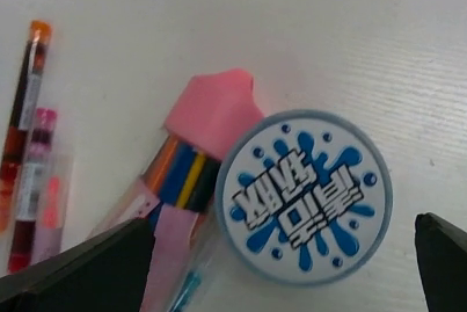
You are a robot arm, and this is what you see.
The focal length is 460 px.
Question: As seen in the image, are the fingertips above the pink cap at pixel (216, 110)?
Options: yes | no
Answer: no

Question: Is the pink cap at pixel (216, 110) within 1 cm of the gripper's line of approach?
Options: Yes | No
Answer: No

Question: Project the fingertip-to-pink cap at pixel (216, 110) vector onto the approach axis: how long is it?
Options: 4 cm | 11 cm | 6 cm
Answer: 6 cm

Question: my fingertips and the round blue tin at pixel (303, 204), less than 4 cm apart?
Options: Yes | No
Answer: Yes

